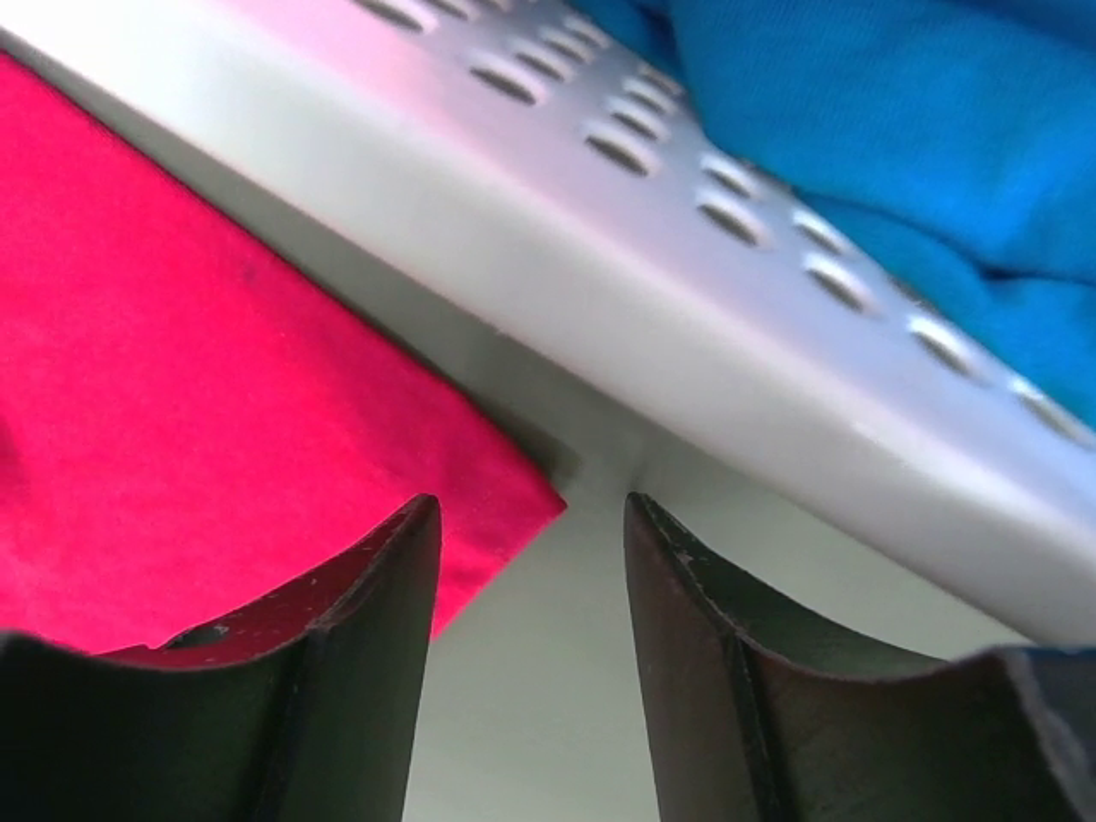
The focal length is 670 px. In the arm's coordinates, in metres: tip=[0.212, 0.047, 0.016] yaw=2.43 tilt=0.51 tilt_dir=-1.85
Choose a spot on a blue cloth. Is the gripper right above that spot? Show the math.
Blue cloth: at (891, 120)
Going straight down, the gripper lands at: (537, 493)
Error right in the picture ≈ 0.049 m
Error up in the picture ≈ 0.079 m
Picture right, in the arm's axes = (cos(yaw), sin(yaw)) = (cos(2.43), sin(2.43)) = (-0.757, 0.653)
Picture up, in the arm's axes = (-sin(yaw), cos(yaw)) = (-0.653, -0.757)
Move = error right · picture right + error up · picture up = 0.049 · (-0.757, 0.653) + 0.079 · (-0.653, -0.757) = (-0.089, -0.028) m
New position = tip + move = (0.212, 0.047) + (-0.089, -0.028) = (0.123, 0.019) m
Length of the move = √((-0.089)² + (-0.028)²) = 0.093 m
Lined up (within 0.02 m)? 0.093 ≥ 0.02, so no
